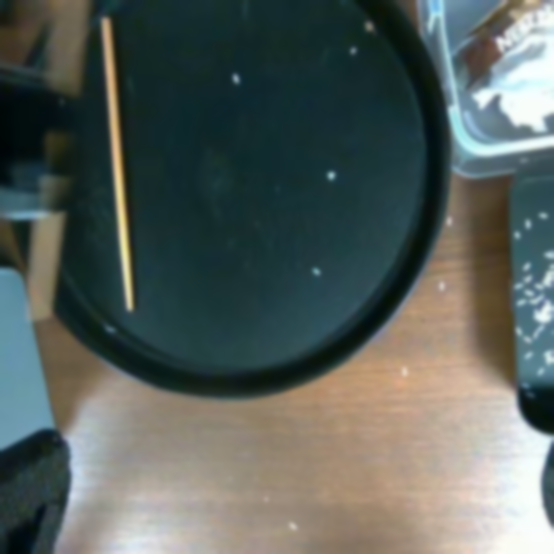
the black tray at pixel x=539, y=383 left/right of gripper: Right
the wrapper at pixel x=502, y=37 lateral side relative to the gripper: Right
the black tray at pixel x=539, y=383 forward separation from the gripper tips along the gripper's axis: 23.3cm
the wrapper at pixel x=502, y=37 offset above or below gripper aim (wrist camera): Up 7.8cm
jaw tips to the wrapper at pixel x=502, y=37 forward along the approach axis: 28.6cm
